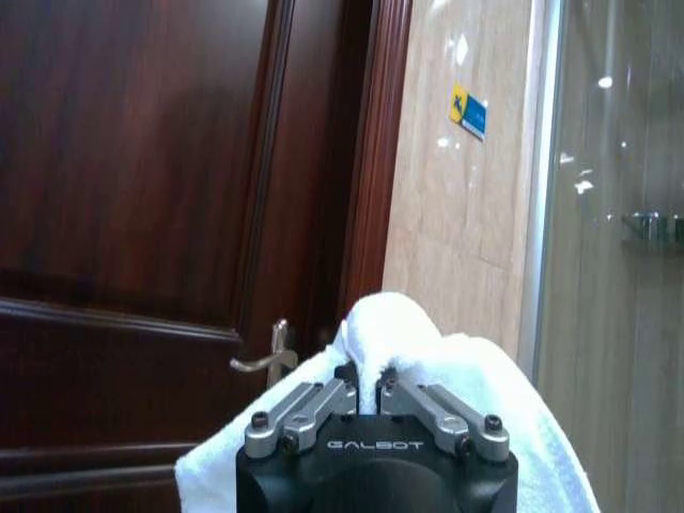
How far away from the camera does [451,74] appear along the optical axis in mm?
747

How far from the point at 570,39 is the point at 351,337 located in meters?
1.17

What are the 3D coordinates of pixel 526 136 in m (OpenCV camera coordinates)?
(0.473, -0.241, 0.917)

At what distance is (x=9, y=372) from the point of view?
43.2cm

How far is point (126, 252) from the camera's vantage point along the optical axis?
1.644ft

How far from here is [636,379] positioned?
1.32m

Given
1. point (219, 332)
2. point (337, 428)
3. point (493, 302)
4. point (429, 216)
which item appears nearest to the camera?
point (337, 428)

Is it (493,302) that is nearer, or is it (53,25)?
(53,25)

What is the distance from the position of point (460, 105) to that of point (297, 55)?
359 millimetres

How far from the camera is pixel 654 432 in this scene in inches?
49.53

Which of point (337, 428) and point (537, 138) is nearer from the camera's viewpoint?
point (337, 428)

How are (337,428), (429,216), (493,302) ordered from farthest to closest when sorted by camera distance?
1. (493,302)
2. (429,216)
3. (337,428)

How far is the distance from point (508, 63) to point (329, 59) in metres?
0.48

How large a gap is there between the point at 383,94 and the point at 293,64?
0.566ft

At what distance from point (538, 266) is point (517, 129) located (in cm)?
26.7

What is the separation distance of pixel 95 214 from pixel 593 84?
4.449 feet

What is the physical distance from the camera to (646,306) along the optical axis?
131.9 centimetres

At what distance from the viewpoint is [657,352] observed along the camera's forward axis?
4.196 ft

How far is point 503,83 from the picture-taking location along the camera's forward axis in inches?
33.54

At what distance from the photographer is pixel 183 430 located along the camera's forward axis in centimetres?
54.7

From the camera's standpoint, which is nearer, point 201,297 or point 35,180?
point 35,180

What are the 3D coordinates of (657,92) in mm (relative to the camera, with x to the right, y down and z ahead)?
(1242, -496, 1393)

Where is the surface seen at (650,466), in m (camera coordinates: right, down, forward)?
(1.093, 0.564, 1.253)
